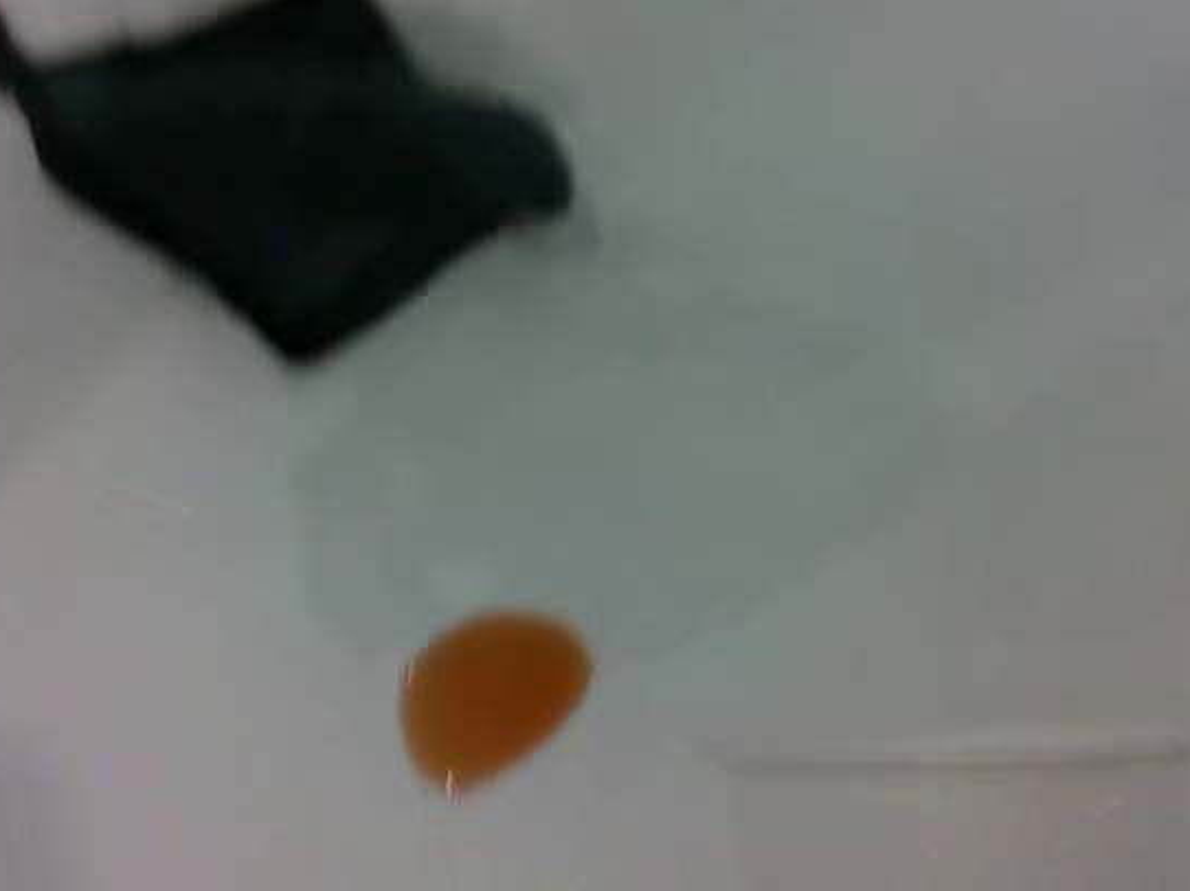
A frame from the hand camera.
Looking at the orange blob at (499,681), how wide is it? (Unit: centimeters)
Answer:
4.0 centimeters
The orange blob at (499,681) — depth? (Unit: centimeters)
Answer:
27.3 centimeters
